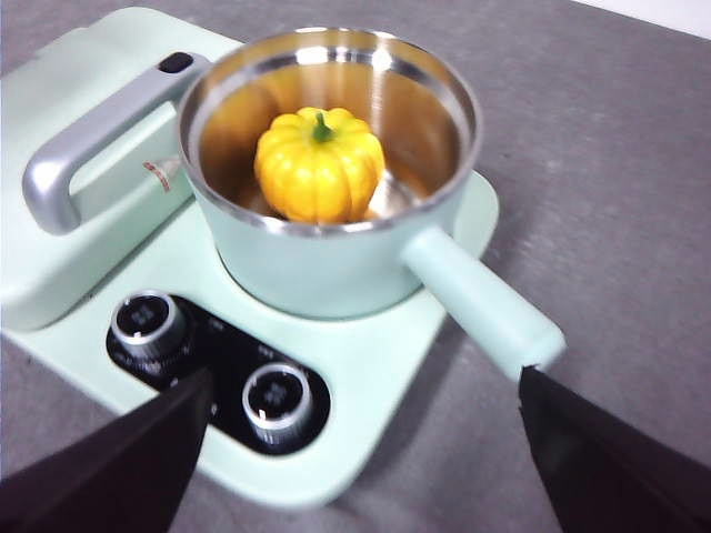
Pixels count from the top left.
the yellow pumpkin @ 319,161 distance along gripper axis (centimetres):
19.1
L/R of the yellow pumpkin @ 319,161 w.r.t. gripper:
left
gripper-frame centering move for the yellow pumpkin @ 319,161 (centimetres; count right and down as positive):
(-2.7, -2.3)
